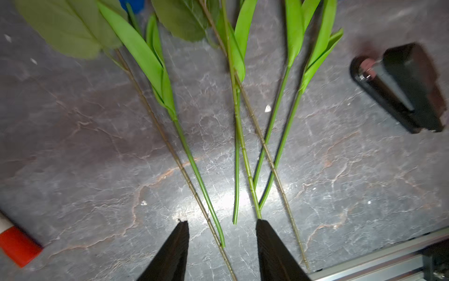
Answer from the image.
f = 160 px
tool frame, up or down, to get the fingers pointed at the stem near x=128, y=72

up

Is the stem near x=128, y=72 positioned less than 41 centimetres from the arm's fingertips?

yes

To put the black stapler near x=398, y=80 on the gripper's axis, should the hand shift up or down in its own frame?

up

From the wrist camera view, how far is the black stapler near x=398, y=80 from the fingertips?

around 0.268 metres

